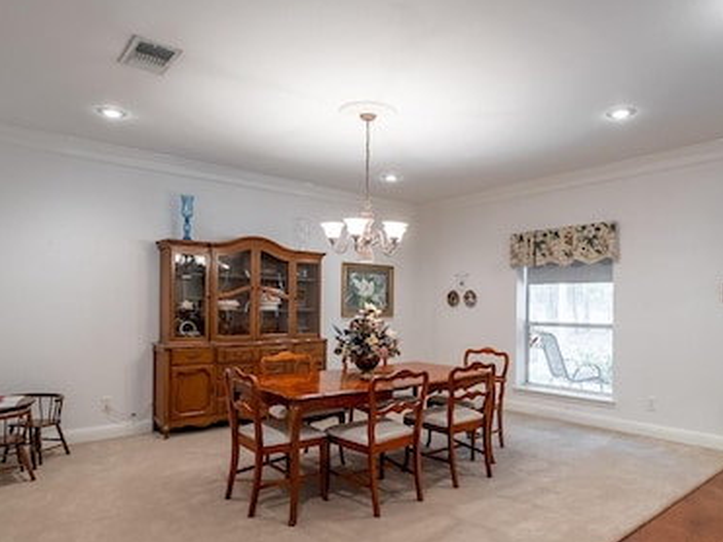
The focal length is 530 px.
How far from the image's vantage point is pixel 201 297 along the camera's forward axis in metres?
5.03

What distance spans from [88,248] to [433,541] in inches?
147

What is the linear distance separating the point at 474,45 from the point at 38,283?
149 inches

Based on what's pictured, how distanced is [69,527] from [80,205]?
108 inches

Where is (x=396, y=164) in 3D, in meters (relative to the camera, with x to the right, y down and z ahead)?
(0.35, -0.98, 5.09)

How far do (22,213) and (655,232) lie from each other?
5.31 m

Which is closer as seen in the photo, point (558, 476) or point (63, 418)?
point (558, 476)

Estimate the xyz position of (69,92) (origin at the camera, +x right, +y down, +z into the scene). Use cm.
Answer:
(-184, -111, 365)

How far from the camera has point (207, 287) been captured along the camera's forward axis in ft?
16.3

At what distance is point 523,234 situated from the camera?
224 inches

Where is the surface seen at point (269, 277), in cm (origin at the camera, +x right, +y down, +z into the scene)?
(-89, 9, 540)

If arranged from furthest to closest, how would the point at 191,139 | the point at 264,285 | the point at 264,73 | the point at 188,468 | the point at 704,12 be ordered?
the point at 264,285 → the point at 191,139 → the point at 188,468 → the point at 264,73 → the point at 704,12

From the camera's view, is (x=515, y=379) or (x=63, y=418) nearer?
(x=63, y=418)

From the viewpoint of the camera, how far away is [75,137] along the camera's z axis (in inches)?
182

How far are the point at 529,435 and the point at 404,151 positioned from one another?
2761mm

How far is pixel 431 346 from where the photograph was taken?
6.77 metres

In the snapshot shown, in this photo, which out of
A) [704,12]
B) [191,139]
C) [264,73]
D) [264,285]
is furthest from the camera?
[264,285]

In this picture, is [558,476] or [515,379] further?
[515,379]

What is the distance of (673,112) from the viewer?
11.8ft

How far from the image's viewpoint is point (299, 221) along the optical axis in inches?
233

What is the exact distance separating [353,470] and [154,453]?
162 centimetres

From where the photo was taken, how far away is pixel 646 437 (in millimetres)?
4480

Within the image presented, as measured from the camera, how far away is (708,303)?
4252 millimetres
